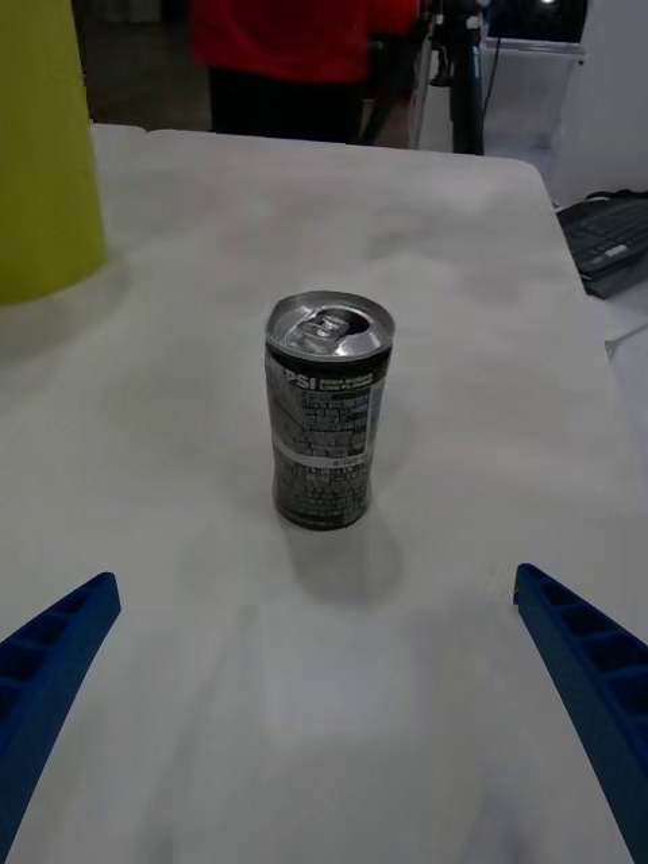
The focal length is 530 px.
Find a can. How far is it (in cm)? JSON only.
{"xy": [331, 412], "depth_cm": 21.0}
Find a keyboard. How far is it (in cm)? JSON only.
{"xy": [609, 243], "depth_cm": 93.4}
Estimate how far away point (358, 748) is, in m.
0.19
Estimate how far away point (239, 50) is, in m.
1.14
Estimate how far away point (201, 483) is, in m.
0.29
